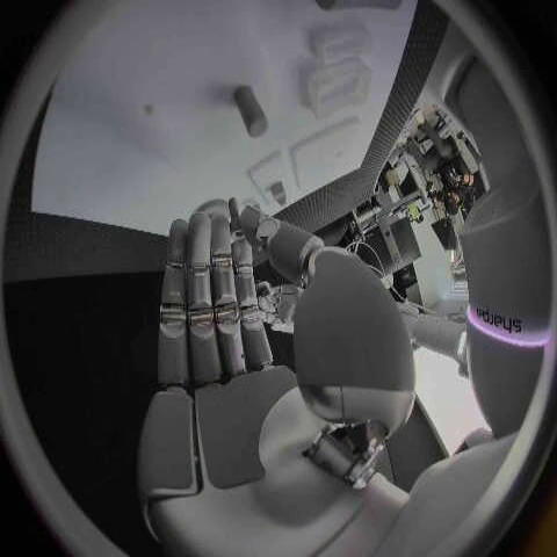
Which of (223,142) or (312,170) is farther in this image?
(312,170)

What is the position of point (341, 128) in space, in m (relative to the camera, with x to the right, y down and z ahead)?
(0.094, -0.168, 0.168)

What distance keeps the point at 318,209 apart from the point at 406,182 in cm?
129.6

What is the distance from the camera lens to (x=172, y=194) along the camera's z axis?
0.509 feet

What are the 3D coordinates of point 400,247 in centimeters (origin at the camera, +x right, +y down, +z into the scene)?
(100.8, -19.1, 99.2)

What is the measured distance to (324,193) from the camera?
362 mm

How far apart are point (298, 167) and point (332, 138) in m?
0.065

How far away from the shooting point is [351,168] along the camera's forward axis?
11.34 inches

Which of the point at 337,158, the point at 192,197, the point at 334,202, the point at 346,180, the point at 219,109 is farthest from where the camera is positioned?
the point at 334,202

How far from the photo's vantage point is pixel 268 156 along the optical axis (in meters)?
0.179

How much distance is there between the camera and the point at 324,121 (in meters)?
0.151

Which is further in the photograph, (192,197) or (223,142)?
(192,197)

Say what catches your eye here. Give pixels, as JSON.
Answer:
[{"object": "peg", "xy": [250, 110]}]

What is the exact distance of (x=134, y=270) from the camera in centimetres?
23.9

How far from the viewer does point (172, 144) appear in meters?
0.104

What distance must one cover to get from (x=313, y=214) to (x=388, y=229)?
36.08 inches

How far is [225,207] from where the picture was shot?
226 mm

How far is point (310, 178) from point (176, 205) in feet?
0.754
